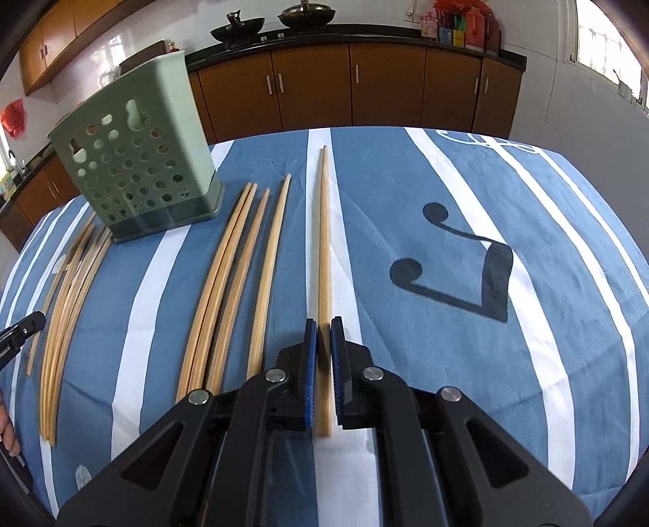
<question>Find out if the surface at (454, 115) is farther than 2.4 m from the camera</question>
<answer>no</answer>
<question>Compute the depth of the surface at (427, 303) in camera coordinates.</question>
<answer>It's 0.134 m away.</answer>
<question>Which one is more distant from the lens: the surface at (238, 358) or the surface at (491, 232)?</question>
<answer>The farther one is the surface at (491, 232).</answer>
